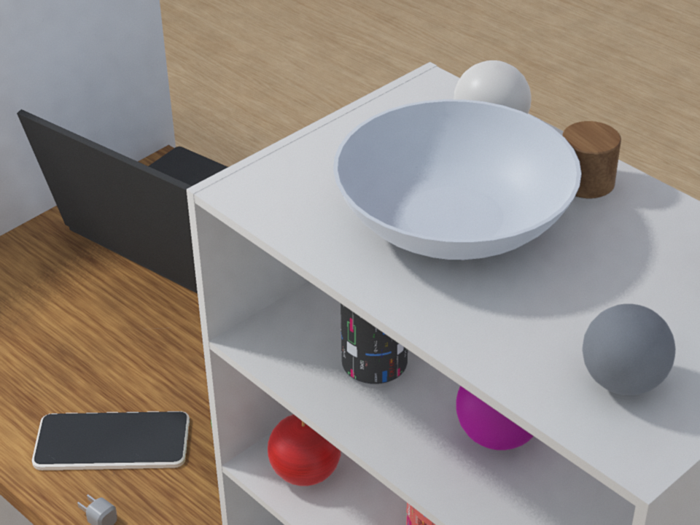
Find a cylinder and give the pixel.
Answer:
(595, 156)

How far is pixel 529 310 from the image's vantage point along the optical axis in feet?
2.978

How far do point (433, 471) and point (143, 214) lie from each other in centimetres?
67.8

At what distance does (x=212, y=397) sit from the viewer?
1.153 m

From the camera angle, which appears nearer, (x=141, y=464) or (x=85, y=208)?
(x=141, y=464)

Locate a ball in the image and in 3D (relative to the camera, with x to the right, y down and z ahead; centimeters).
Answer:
[628,349], at (16.7, 5.2, 80.7)

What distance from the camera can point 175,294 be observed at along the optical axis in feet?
5.358

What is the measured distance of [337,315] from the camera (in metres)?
1.133

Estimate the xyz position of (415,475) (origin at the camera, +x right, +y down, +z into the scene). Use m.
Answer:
(0.048, 0.157, 0.994)

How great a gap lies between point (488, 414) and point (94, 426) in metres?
0.613

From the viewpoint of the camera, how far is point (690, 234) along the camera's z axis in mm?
970

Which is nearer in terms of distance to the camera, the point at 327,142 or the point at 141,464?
the point at 327,142

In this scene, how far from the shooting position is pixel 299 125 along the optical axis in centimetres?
328.3

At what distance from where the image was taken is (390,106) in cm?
110.5

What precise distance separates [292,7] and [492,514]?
9.608 ft

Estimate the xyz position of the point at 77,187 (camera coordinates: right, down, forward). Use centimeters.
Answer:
(-32.9, -9.1, 162.3)

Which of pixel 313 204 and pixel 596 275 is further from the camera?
pixel 313 204

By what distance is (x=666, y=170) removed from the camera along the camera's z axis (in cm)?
312.1

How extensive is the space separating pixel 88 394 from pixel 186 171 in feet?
1.366
